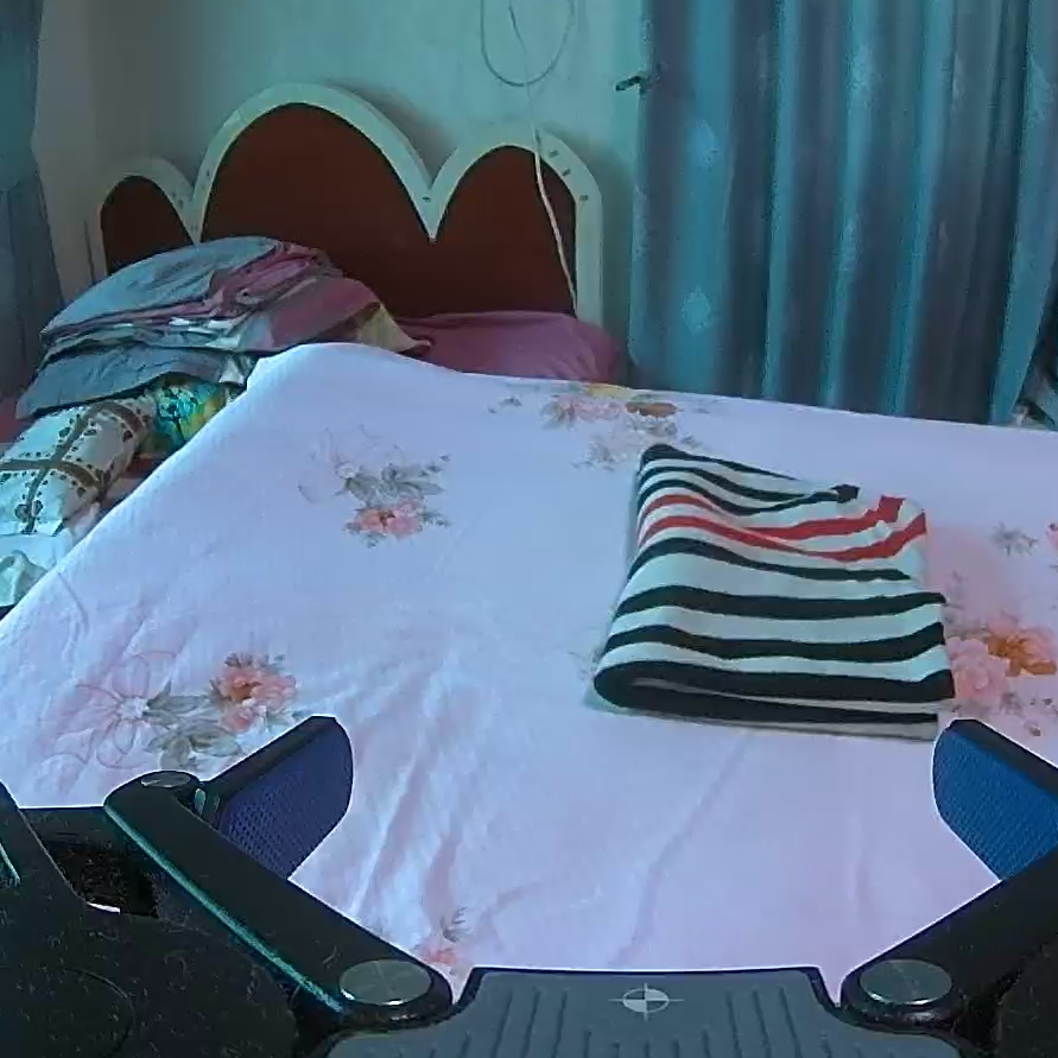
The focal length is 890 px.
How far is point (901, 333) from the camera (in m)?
1.844
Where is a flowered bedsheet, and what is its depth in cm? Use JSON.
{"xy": [392, 545], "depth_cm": 69.6}
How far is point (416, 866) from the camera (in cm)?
43.2
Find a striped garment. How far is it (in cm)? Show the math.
Position in the image: (774, 600)
Endpoints: (629, 573), (942, 641)
Apparent size = √((942 − 629)² + (641 − 573)²) = 320 px
Actual size ≈ 22.2 cm
Depth = focal length × actual size ÷ apparent size = 890 × 22.2 ÷ 320 = 61.7 cm
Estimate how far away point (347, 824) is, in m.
0.453
